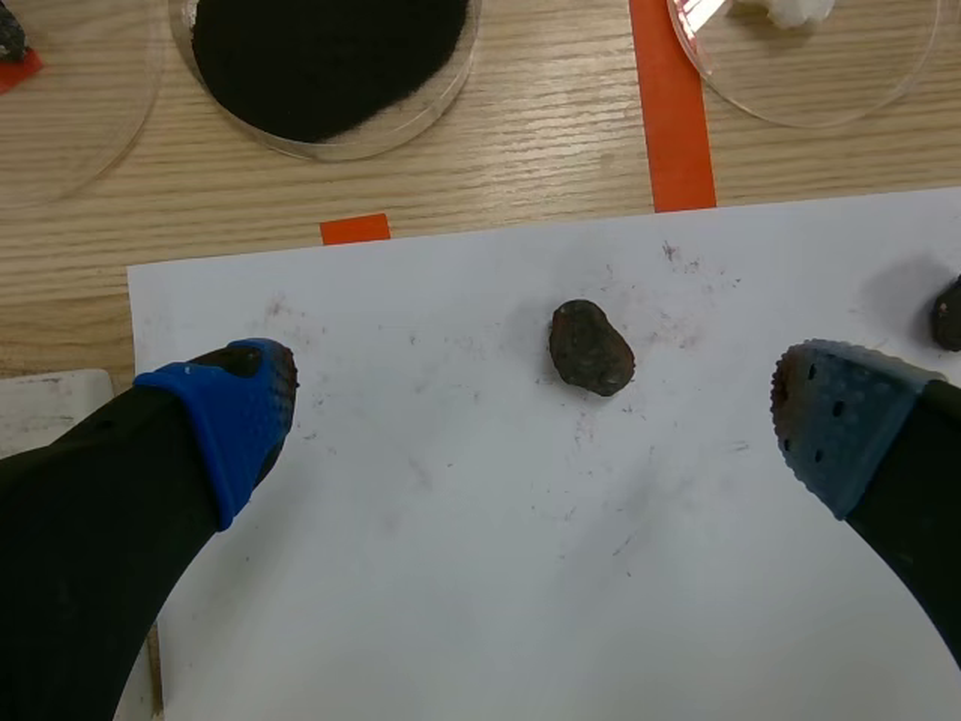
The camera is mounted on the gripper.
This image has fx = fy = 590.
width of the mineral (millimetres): 28
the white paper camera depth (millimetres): 175
